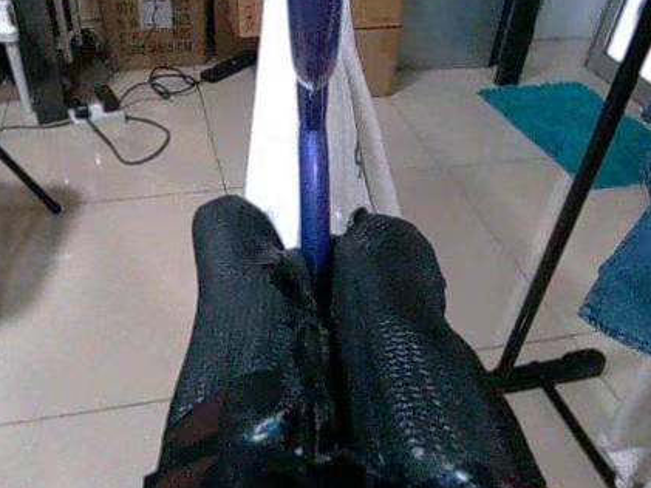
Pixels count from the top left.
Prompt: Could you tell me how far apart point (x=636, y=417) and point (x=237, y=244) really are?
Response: 0.99 metres

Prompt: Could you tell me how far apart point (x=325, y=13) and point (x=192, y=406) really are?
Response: 0.05 metres

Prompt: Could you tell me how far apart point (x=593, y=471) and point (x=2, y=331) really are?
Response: 1.00 metres

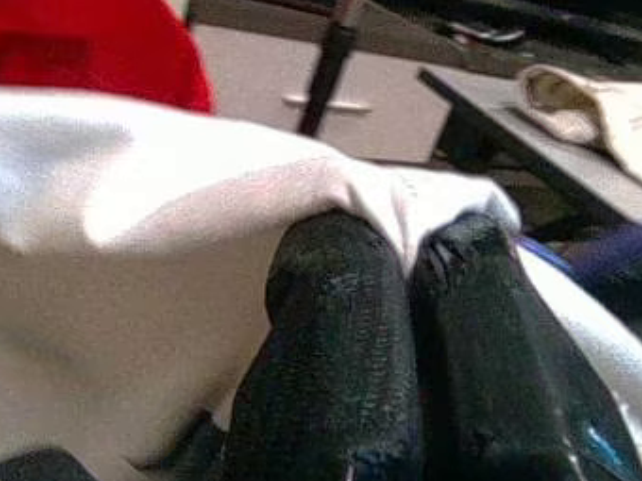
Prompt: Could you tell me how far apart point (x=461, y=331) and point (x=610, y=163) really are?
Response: 0.73 metres

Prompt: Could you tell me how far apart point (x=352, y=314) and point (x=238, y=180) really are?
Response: 0.03 metres

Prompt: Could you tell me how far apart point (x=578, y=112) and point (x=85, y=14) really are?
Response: 0.49 metres

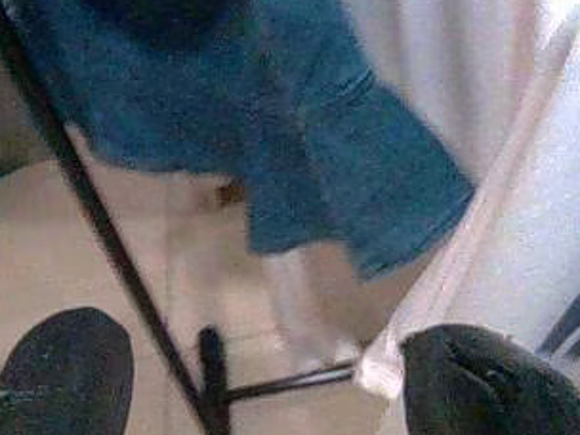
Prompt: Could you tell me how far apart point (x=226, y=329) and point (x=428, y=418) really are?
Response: 1.06 metres

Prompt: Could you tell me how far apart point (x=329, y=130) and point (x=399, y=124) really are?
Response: 0.05 metres

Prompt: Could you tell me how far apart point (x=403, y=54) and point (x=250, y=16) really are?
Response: 0.12 metres

